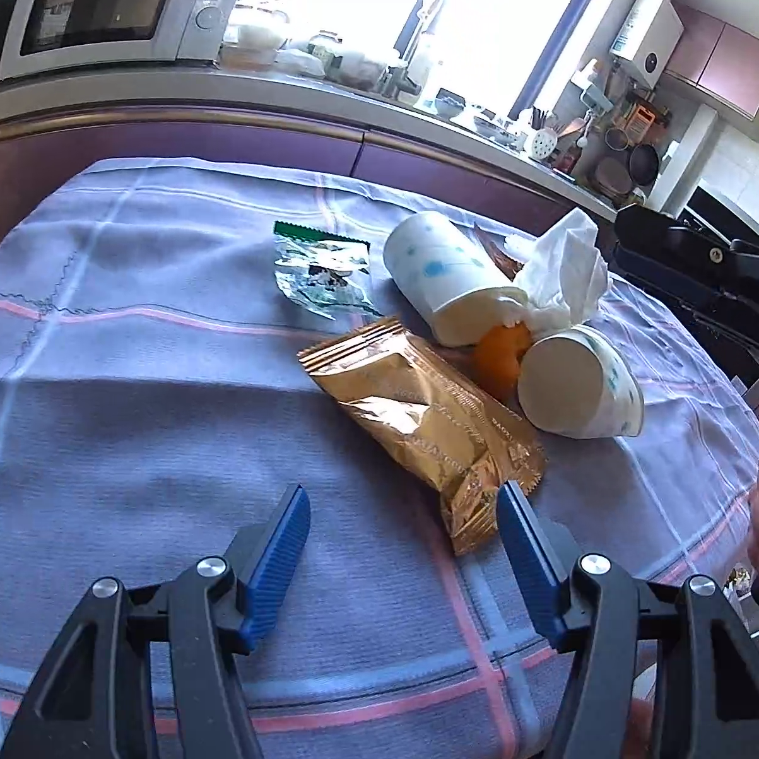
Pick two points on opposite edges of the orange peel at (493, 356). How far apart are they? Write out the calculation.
True size ~ 2.7 cm
Endpoints: (473, 350), (520, 366)
Size in pixels = sqrt((520 - 473)**2 + (366 - 350)**2) = 50 px
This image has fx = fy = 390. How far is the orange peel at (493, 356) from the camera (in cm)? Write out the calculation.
Distance = focal length * true size / size in pixels = 390 * 2.7 / 50 = 21.1 cm
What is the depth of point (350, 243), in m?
0.22
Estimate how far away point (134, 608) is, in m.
0.06
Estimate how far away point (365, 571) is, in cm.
11.8
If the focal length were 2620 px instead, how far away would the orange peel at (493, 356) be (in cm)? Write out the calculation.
Distance = focal length * true size / size in pixels = 2620 * 2.7 / 50 = 141.5 cm
